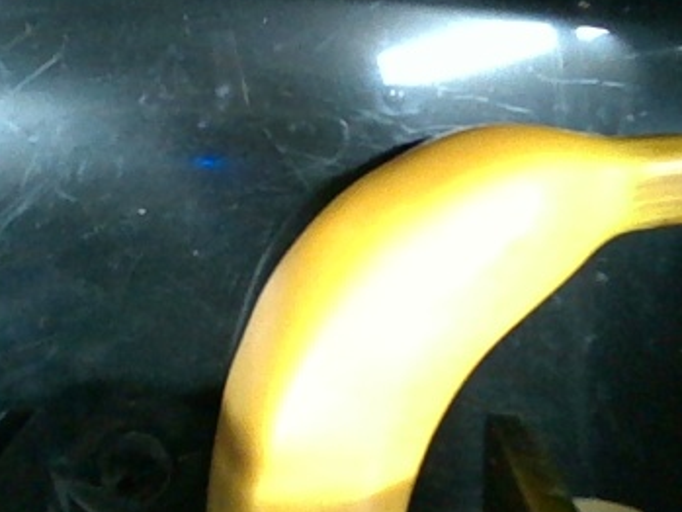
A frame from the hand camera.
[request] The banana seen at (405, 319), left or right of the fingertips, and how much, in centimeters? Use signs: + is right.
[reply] 2.6
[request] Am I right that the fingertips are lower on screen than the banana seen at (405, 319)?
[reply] yes
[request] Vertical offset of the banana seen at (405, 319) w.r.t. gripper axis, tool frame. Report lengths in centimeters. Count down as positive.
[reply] -4.0
